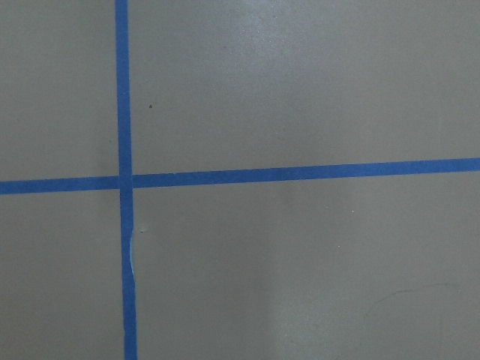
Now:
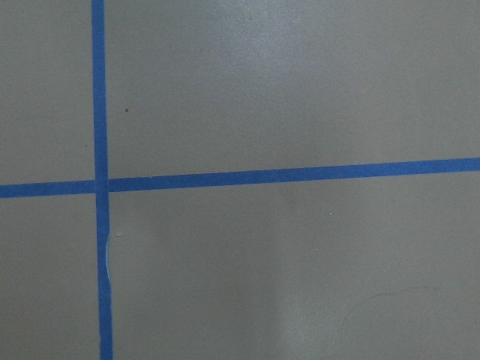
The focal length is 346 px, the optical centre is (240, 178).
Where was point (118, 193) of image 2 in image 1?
[142, 189]
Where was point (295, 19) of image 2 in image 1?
[318, 17]
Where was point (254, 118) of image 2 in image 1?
[277, 115]
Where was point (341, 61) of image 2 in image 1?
[364, 58]
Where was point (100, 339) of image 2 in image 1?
[124, 333]
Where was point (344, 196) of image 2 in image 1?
[366, 194]
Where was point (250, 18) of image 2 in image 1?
[274, 15]
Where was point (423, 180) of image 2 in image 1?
[444, 178]
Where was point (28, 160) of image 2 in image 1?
[52, 155]
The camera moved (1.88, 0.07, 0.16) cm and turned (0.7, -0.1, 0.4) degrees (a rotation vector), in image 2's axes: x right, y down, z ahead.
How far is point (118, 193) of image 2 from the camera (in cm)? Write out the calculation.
In image 1: (142, 189)
Lens distortion: small
With the camera's turn undone = (142, 189) rotated by (-0.7, 0.1, -0.4) degrees = (143, 194)
Parallax in x = 143 − 118 = 25 px
Pixels from centre = 143 − 240 = -97 px
Depth = (focal length × move right − pixels from centre × move ahead) / parallax = (346 × 1.88 − (-97) × 0.16) / 25 = (650.48 − (-15.52)) / 25 = 666 / 25 = 26.6 cm
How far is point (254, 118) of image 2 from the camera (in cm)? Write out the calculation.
In image 1: (277, 115)
Lens distortion: small
With the camera's turn undone = (277, 115) rotated by (-0.7, 0.1, -0.4) degrees = (277, 119)
Parallax in x = 277 − 254 = 23 px
Pixels from centre = 277 − 240 = 37 px
Depth = (focal length × move right − pixels from centre × move ahead) / parallax = (346 × 1.88 − 37 × 0.16) / 23 = (650.48 − 5.92) / 23 = 644.56 / 23 = 28.0 cm
